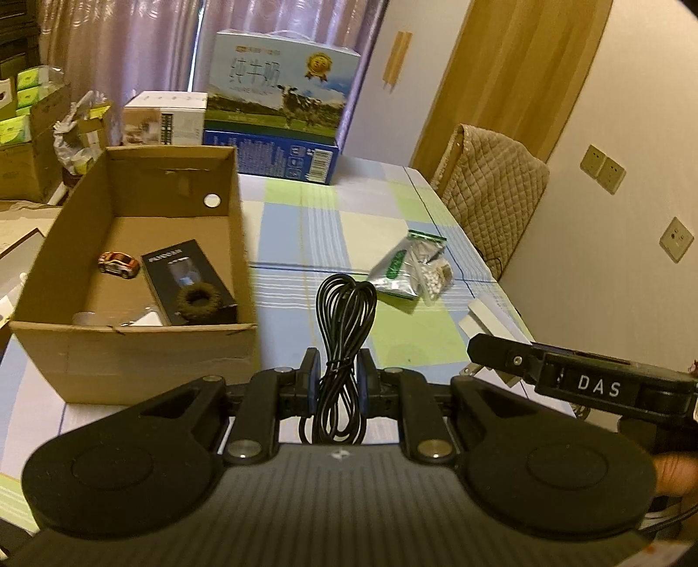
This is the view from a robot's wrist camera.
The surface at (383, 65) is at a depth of 115.5 cm.
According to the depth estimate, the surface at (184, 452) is 5.4 cm from the camera.
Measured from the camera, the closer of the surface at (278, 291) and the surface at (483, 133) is the surface at (278, 291).
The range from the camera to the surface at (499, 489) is 4.4 cm.
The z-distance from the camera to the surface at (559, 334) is 87.5 cm.
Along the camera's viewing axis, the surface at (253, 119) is 57.0 cm out.
